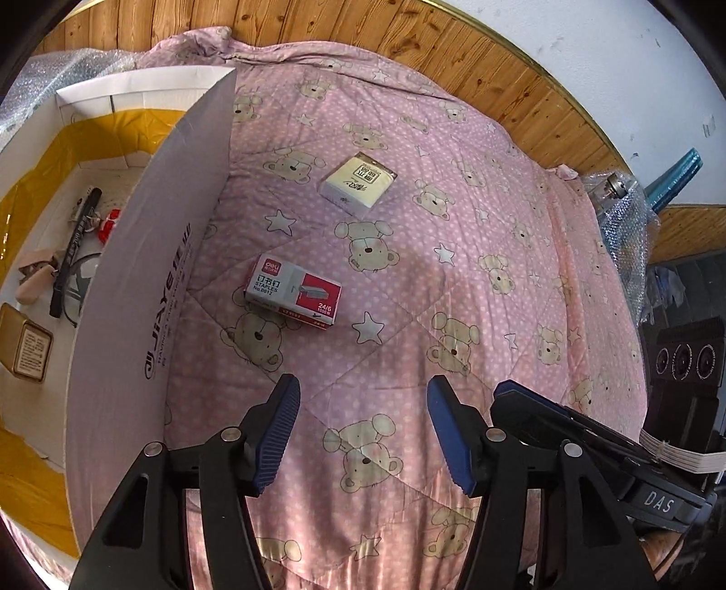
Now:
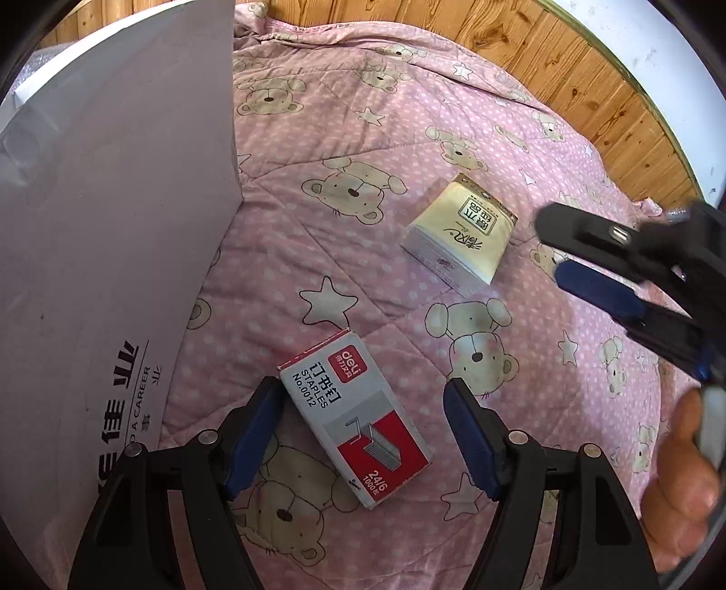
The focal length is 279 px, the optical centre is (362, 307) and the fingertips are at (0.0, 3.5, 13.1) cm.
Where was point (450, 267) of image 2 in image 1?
[347, 201]
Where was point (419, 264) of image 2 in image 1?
[331, 203]
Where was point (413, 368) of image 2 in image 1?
[328, 253]
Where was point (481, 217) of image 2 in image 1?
[368, 174]
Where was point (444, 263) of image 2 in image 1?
[344, 200]
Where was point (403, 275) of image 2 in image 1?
[321, 209]
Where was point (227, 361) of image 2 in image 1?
[227, 247]
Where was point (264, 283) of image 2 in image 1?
[246, 211]
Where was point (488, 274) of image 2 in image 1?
[370, 203]
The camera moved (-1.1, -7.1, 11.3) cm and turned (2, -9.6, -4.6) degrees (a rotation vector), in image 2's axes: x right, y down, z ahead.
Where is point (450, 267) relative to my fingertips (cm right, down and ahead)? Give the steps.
Same point in image 1: (347, 201)
Lens distortion: too large to triangulate
Depth ~ 14.8 cm
Right of the camera ~ 4.8 cm
Down from the camera ~ -2.2 cm
Offset = (right, down, depth) - fingertips = (4.8, -2.2, 14.8) - (0.0, 3.5, 13.1) = (4.8, -5.7, 1.7) cm
Between the fingers? no
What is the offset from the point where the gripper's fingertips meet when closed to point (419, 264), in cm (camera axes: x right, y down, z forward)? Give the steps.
Same point in image 1: (331, 203)
Lens distortion: too large to triangulate
Depth ~ 16.0 cm
Right of the camera = (x - centre x) * depth / focal length = (419 - 362) * 16.0 / 279 = 3.3 cm
Down from the camera = (y - centre y) * depth / focal length = (264 - 307) * 16.0 / 279 = -2.5 cm
Offset = (right, down, depth) - fingertips = (3.3, -2.5, 16.0) - (0.0, 3.5, 13.1) = (3.3, -6.0, 2.9) cm
Between the fingers? no
